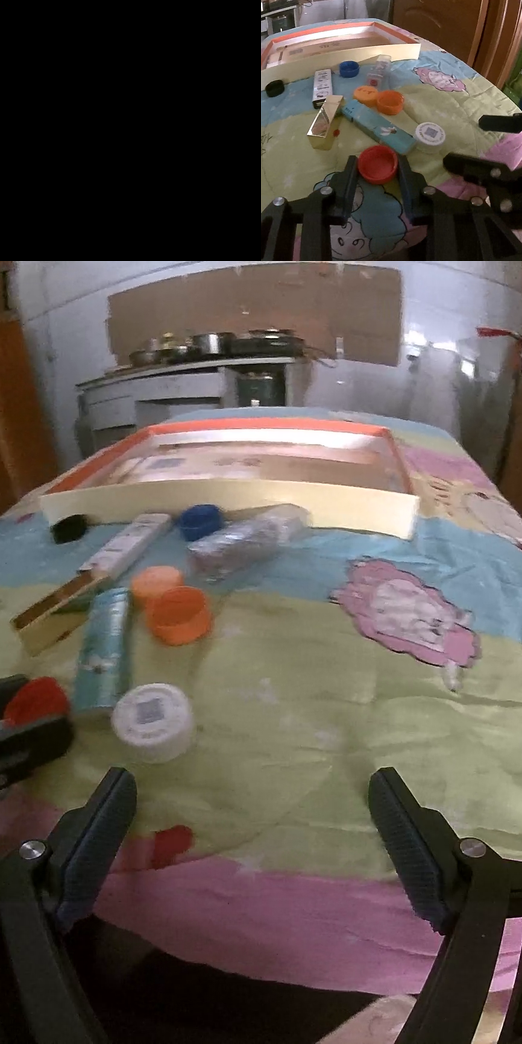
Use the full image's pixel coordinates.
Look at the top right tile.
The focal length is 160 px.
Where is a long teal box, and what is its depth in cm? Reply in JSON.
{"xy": [377, 128], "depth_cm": 14.4}
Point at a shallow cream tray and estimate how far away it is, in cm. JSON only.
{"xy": [337, 61], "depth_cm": 22.9}
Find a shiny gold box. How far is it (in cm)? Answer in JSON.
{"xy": [325, 122], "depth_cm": 13.9}
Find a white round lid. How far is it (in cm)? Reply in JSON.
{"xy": [429, 136], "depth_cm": 13.7}
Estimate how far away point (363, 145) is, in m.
0.143
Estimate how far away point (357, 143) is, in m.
0.144
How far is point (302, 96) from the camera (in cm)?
19.2
